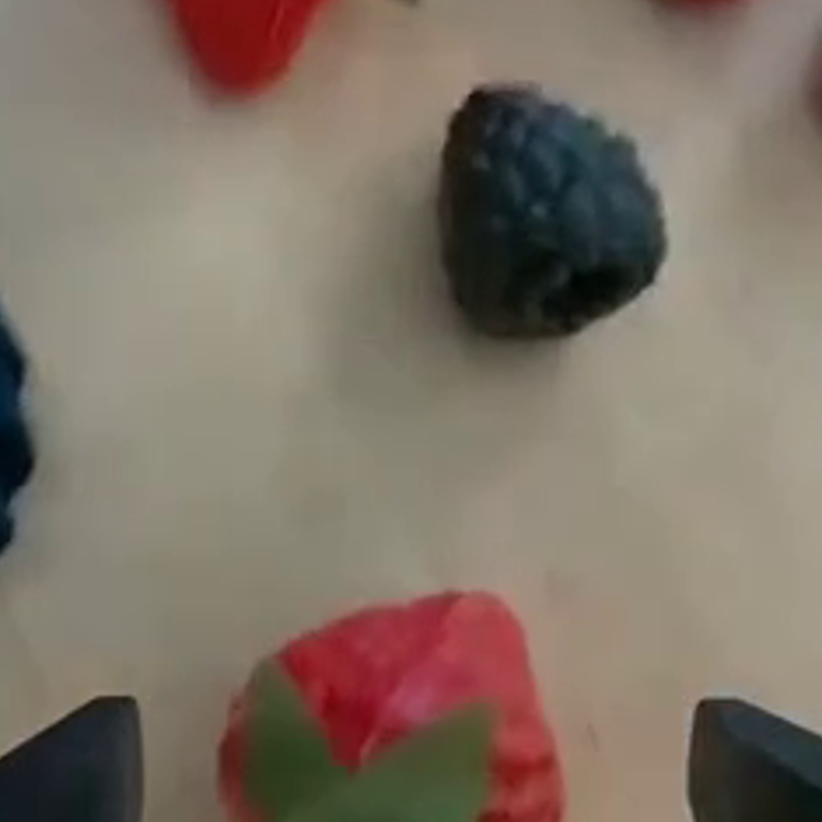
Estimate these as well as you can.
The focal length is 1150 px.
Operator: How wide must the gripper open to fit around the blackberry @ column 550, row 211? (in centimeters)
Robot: roughly 2.3 cm
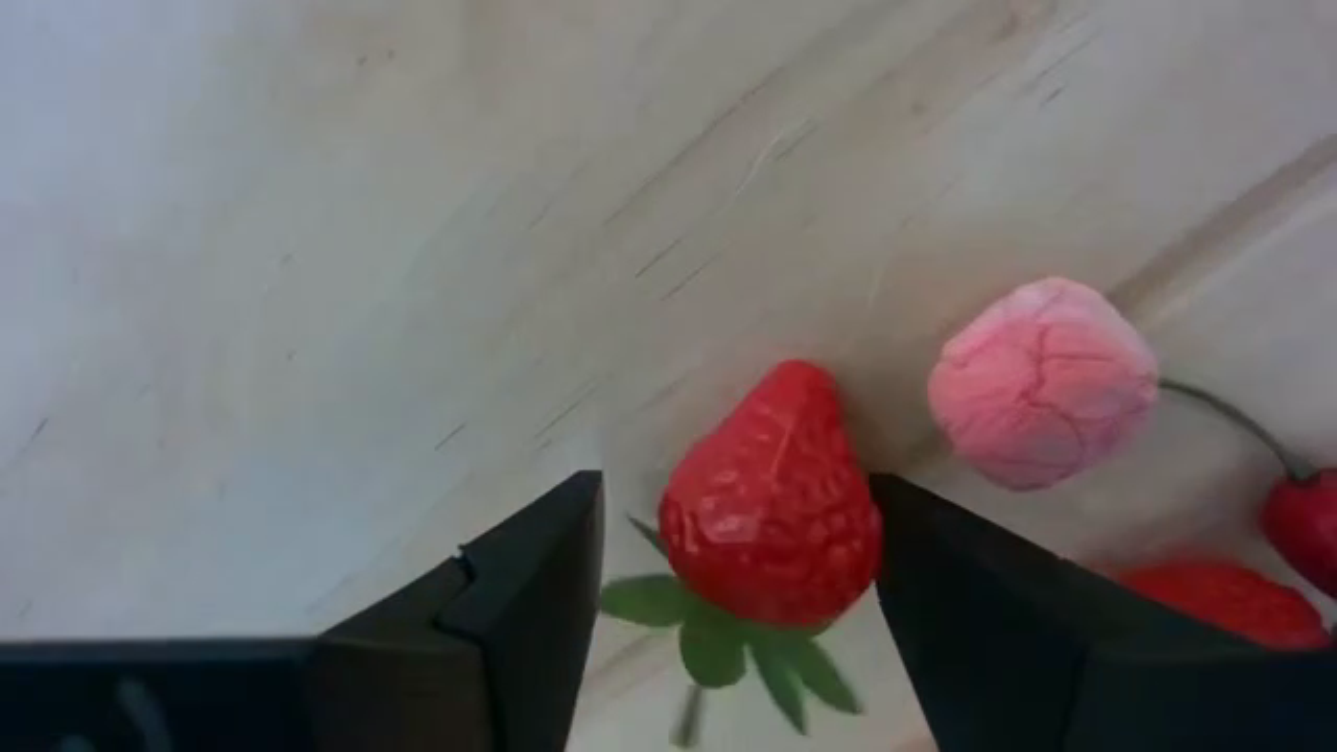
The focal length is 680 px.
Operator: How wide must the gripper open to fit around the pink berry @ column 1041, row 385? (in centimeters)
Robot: roughly 2.8 cm
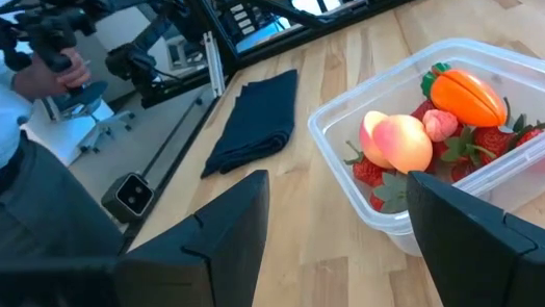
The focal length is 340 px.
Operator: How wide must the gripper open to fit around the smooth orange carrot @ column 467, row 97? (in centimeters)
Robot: roughly 3.0 cm
